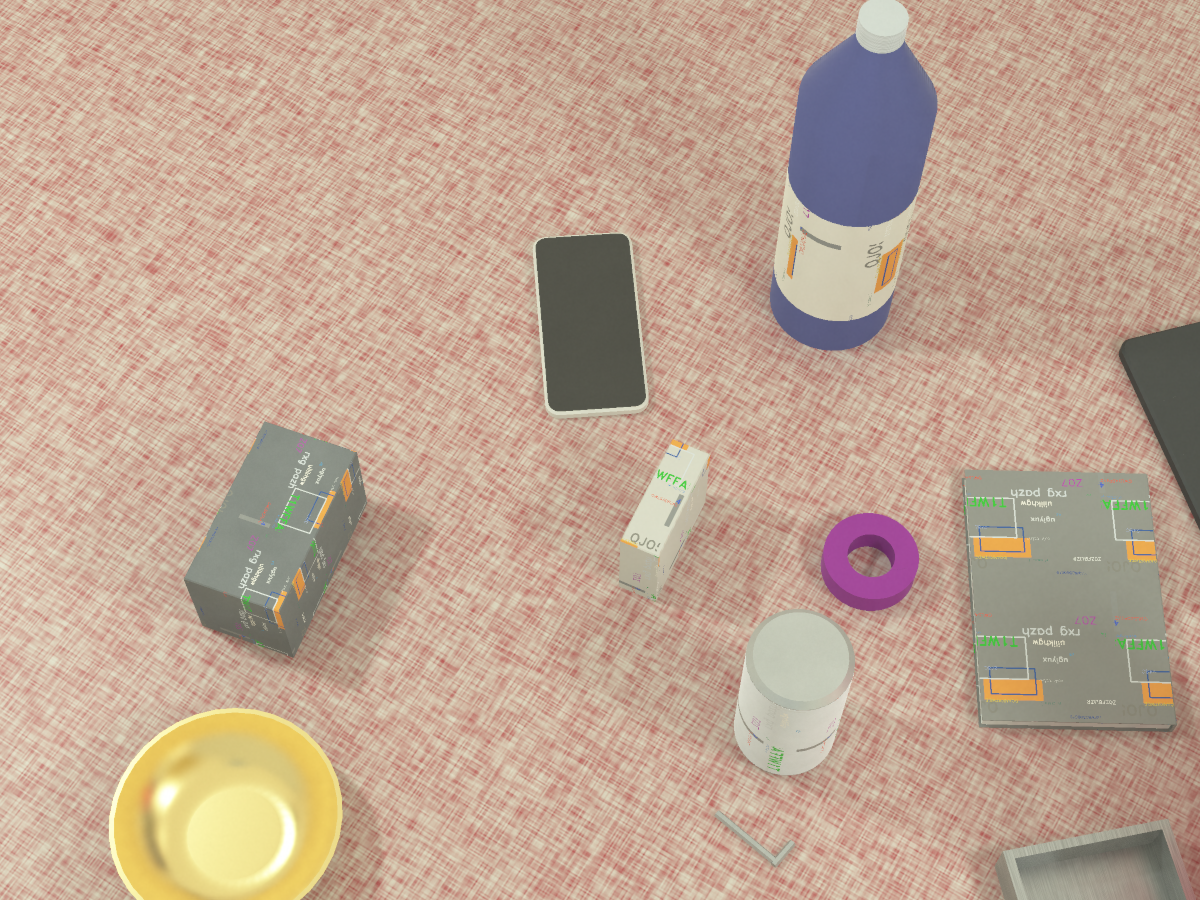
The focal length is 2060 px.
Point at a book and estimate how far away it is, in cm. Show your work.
Location: (1066, 602)
Edges: (971, 607), (1161, 594)
Apparent span = sqrt((1161 - 971)**2 + (607 - 594)**2) = 190 px
Physical span ~ 12.8 cm
Depth = focal length * physical span / apparent span = 2060 * 12.8 / 190 = 138.8 cm
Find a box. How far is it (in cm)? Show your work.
Location: (663, 520)
Edges: (629, 589), (698, 450)
Apparent span = sqrt((698 - 629)**2 + (589 - 450)**2) = 155 px
Physical span ~ 10.5 cm
Depth = focal length * physical span / apparent span = 2060 * 10.5 / 155 = 139.5 cm
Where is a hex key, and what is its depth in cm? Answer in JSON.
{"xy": [754, 843], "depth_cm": 130.7}
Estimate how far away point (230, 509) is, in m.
1.339
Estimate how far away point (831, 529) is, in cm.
141.8
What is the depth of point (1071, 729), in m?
1.349
